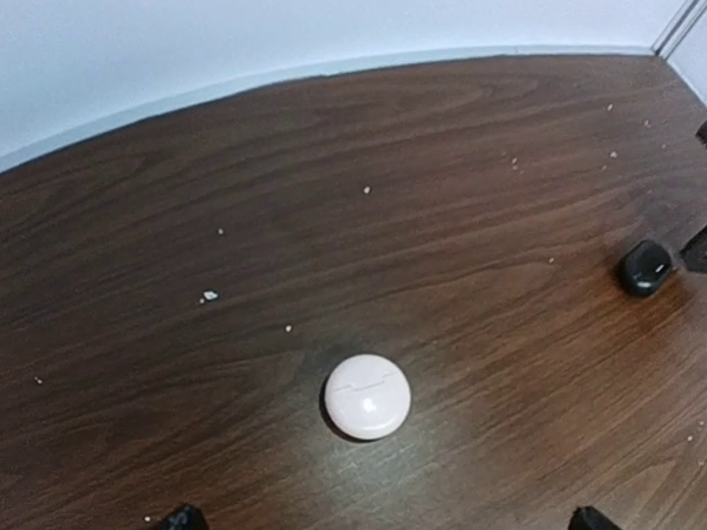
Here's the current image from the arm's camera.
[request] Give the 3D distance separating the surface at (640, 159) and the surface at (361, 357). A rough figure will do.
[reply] Approx. 39 cm.
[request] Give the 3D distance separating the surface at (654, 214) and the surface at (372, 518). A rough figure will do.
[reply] Approx. 39 cm.
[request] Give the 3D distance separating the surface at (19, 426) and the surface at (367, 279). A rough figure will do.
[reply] Approx. 25 cm.
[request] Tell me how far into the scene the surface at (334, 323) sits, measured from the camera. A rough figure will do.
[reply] Approx. 29 cm.
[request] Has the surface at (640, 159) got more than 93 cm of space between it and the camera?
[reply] No.
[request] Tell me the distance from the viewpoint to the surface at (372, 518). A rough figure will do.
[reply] Approx. 24 cm.
